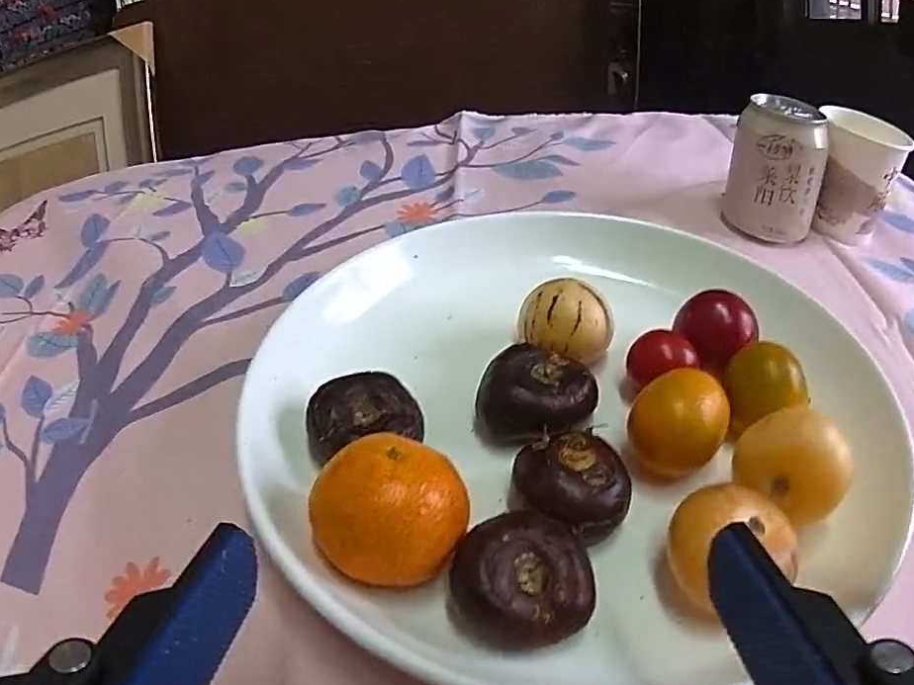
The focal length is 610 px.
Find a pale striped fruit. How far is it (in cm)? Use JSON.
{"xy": [563, 319], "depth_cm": 24.2}
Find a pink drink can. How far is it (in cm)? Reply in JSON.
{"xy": [774, 167], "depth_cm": 33.6}
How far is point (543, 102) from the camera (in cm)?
103.1
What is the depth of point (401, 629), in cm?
15.4
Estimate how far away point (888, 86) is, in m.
0.963
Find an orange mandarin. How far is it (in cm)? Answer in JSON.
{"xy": [389, 509], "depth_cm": 16.1}
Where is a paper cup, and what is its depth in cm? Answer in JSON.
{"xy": [865, 172], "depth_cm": 32.9}
